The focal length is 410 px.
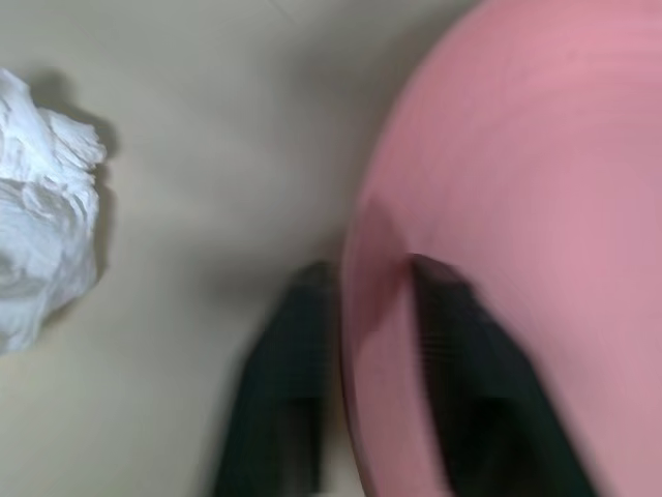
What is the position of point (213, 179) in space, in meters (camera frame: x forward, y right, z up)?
(0.108, -0.031, 0.018)

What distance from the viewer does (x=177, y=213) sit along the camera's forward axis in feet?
0.345

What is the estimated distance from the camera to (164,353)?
0.100 meters

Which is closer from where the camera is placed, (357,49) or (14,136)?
(14,136)

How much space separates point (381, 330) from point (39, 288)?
3.11 inches

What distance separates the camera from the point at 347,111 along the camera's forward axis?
115 mm

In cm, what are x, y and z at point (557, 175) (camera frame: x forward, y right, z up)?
(11.9, 6.6, 2.1)

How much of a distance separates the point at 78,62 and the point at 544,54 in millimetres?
125

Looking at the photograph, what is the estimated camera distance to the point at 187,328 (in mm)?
102

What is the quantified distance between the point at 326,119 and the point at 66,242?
7.3 centimetres

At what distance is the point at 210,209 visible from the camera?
0.107 m

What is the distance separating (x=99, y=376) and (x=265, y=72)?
8.9cm

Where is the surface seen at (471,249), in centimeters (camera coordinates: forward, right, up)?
(10.7, 3.7, -0.1)

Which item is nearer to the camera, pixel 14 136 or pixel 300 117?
pixel 14 136

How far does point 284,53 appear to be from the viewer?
11.5 cm

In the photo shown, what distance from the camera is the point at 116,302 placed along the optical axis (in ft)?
0.325

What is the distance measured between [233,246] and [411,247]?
4.5 centimetres

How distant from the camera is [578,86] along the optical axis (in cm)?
11.9

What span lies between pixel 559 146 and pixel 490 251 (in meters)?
0.040

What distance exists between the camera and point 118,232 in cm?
10.1

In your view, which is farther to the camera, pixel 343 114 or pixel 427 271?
pixel 343 114
